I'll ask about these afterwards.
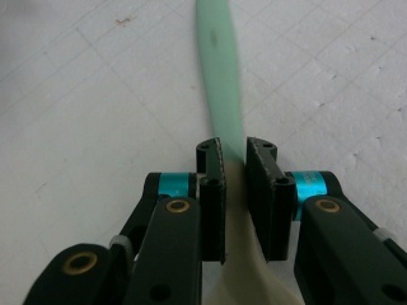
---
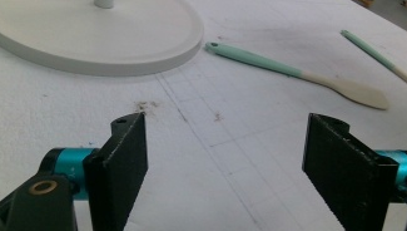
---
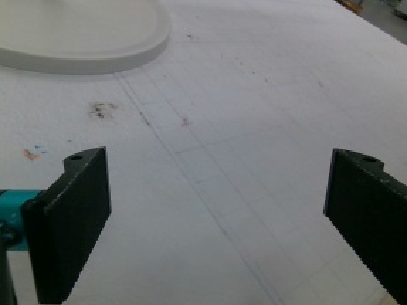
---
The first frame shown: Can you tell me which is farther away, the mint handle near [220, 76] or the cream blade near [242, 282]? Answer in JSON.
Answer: {"value": "mint handle"}
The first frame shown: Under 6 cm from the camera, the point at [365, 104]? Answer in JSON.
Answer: {"value": false}
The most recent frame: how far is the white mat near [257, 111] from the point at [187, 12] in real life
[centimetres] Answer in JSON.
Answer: {"value_cm": 17.8}
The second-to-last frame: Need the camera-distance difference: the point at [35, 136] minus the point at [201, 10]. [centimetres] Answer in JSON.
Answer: {"value_cm": -20.5}
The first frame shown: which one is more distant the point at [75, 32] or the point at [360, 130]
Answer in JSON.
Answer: {"value": "point at [75, 32]"}
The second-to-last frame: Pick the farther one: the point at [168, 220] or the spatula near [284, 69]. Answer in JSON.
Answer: {"value": "spatula near [284, 69]"}
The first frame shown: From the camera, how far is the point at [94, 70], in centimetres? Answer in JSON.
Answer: {"value_cm": 15.0}
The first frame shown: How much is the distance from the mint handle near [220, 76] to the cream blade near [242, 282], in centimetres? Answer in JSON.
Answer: {"value_cm": 8.7}
